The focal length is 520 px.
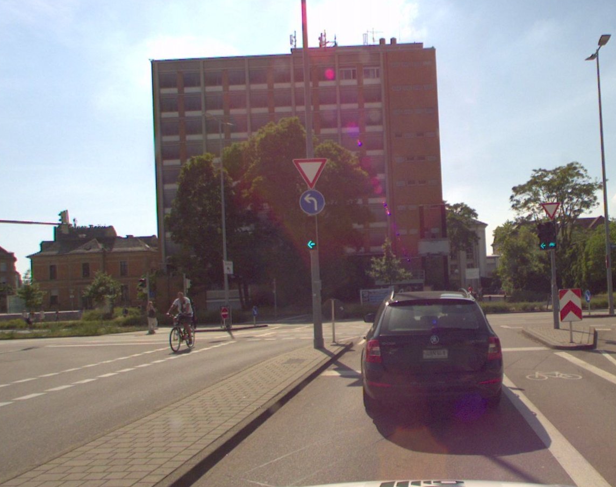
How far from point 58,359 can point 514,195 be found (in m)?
58.5

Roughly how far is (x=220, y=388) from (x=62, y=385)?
4356 millimetres

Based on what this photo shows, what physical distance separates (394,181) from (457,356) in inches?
2940

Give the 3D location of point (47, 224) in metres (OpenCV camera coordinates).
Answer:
(-11.86, -0.74, 27.86)

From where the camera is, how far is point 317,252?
5273 centimetres

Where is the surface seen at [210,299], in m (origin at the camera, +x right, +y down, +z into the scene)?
(-11.54, 7.08, 69.43)

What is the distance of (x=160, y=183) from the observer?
85166 millimetres

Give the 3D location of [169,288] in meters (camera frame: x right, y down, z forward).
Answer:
(-16.71, 5.87, 70.78)

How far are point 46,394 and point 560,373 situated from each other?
862 cm

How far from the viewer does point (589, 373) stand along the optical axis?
304 inches

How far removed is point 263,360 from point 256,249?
1510 inches

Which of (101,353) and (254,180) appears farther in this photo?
(254,180)

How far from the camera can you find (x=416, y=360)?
5.46 m

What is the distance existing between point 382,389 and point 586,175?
2554 inches

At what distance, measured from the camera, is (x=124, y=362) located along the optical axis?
14341 millimetres

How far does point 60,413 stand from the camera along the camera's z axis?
25.4 ft

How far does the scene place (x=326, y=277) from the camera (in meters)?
52.7

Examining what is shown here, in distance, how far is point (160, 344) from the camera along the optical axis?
20.0 metres

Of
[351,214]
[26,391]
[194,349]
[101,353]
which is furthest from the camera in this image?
[351,214]

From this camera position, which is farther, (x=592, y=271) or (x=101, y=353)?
(x=592, y=271)

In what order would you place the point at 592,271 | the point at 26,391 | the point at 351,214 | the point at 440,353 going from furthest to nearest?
the point at 351,214
the point at 592,271
the point at 26,391
the point at 440,353

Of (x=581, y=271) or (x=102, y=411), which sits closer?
(x=102, y=411)

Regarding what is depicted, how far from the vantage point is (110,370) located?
12757 millimetres
